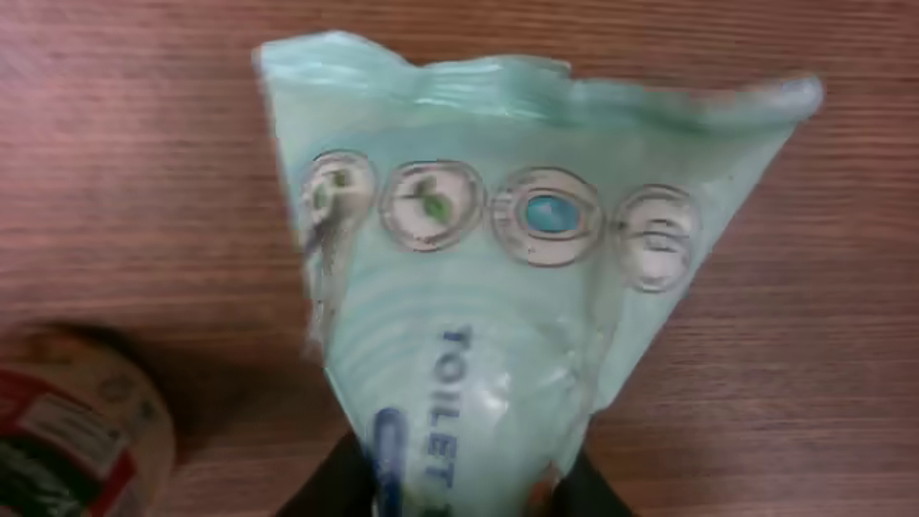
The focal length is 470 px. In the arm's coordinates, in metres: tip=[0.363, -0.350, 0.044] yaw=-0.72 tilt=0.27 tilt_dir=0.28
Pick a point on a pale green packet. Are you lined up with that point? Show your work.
Pale green packet: pixel (524, 309)
Where the gripper would land: (432, 327)
Gap right in the image: about 0.011 m
Gap up in the image: about 0.027 m
Image right, in the arm's axes = (cos(yaw), sin(yaw)) = (cos(-0.72), sin(-0.72)) = (0.752, -0.659)
Image up, in the arm's axes = (-sin(yaw), cos(yaw)) = (0.659, 0.752)
Move = gap right * image right + gap up * image up = 0.011 * (0.752, -0.659) + 0.027 * (0.659, 0.752) = (0.026, 0.013) m
New position = tip + move = (0.363, -0.350) + (0.026, 0.013) = (0.389, -0.337) m
Length of the move = sqrt(0.026^2 + 0.013^2) = 0.029 m
Lined up (within 0.02 m)? 0.029 >= 0.02, so no
